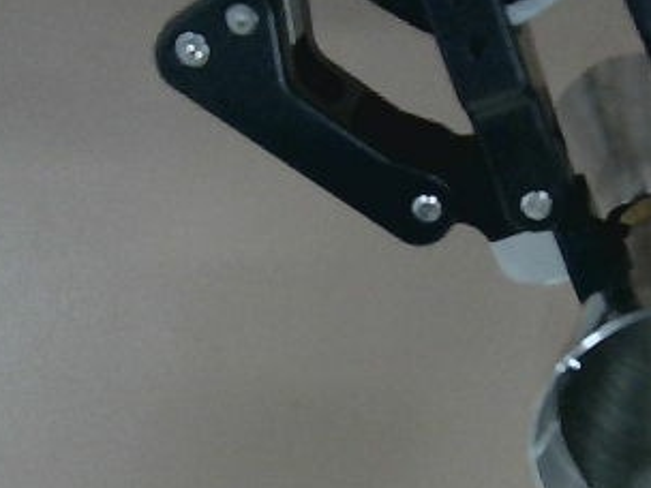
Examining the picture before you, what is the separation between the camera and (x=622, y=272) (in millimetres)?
145

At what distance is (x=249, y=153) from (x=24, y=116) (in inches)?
3.22

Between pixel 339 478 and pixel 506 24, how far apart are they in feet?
0.844

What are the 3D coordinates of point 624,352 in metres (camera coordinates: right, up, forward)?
(0.044, -0.016, 0.142)

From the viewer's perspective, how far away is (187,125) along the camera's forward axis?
14.02 inches

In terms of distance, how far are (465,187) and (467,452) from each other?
0.713 ft

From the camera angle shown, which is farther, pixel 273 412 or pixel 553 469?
pixel 273 412

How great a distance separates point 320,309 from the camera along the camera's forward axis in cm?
36.1

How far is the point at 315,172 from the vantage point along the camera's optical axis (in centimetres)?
16.6

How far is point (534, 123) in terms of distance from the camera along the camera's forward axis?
154mm

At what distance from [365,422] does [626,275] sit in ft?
0.773

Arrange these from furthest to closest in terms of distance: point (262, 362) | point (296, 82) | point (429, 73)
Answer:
point (262, 362)
point (429, 73)
point (296, 82)

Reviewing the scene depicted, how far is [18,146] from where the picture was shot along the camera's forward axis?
36.7 cm

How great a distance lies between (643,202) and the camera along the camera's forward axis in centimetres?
16.9

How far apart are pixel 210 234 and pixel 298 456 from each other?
90 mm

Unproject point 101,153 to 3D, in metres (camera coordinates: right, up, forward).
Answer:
(-0.079, 0.032, 0.363)

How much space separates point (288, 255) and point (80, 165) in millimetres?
81

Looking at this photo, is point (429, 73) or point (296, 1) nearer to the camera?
point (296, 1)

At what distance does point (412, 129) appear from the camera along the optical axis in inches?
6.72

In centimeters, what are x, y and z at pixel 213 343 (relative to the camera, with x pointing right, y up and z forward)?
(-4.2, -3.7, 37.0)

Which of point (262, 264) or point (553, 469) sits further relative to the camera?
point (262, 264)

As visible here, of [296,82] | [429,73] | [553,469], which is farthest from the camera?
[429,73]

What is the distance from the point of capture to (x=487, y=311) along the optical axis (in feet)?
1.153
